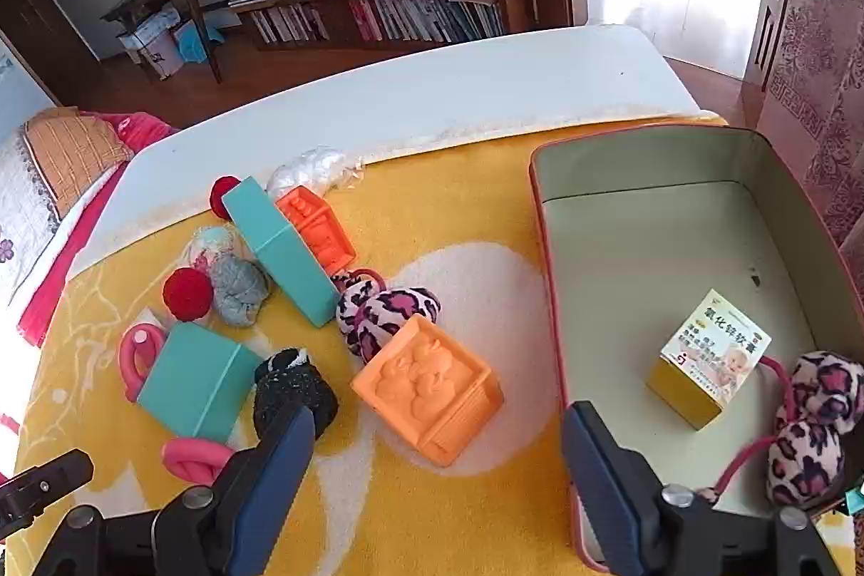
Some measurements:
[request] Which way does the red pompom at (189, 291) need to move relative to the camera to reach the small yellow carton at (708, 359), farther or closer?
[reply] closer
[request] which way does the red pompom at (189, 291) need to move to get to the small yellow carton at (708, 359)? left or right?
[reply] right
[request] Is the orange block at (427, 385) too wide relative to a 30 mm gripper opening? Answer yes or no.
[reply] yes
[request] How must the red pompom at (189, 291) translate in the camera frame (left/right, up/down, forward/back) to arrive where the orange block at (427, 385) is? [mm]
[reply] 179 mm right / 46 mm down / 80 mm back
